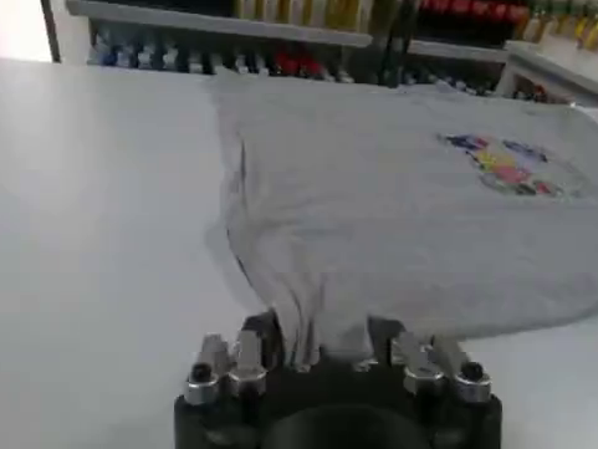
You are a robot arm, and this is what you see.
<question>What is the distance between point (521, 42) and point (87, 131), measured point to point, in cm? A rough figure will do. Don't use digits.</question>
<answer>one hundred thirty-six centimetres</answer>
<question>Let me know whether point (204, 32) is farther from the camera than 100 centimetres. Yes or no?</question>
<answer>yes</answer>
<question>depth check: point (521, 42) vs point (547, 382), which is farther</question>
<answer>point (521, 42)</answer>
